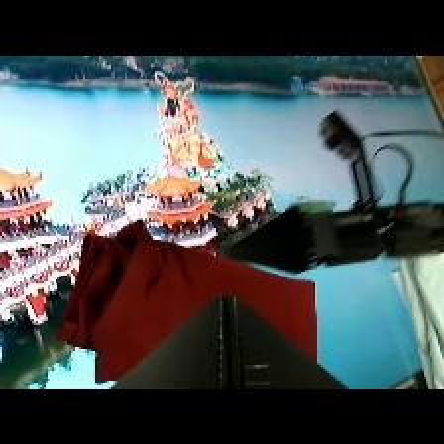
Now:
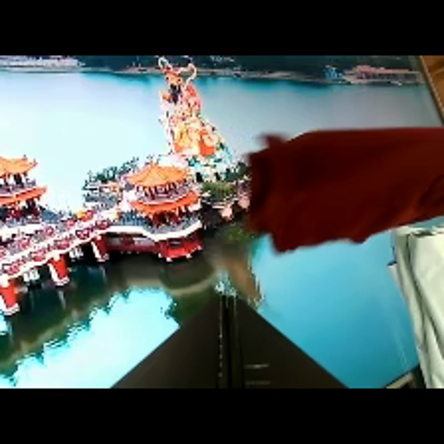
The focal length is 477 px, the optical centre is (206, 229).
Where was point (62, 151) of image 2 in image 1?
[63, 165]
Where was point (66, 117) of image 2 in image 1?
[67, 133]
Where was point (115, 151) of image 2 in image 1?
[116, 164]
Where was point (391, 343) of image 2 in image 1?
[395, 351]
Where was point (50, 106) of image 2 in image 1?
[51, 121]
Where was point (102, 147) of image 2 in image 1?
[102, 161]
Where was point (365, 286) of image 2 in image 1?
[367, 293]
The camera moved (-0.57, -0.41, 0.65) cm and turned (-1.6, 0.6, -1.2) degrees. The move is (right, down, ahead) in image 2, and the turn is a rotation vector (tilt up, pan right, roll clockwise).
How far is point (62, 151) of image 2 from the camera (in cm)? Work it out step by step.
Match in image 1: (63, 165)
Lens distortion: small
Corrected for the turn = (63, 165) rotated by (1.6, -0.6, 1.2) degrees = (58, 148)
Disparity in x = 58 - 62 = -4 px, too small to triangulate
Estimated depth ~ 56.9 cm
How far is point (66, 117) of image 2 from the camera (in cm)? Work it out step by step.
Match in image 1: (67, 133)
Lens distortion: small
Corrected for the turn = (67, 133) rotated by (1.6, -0.6, 1.2) degrees = (63, 116)
Disparity in x = 63 - 66 = -3 px, too small to triangulate
Estimated depth ~ 58.9 cm
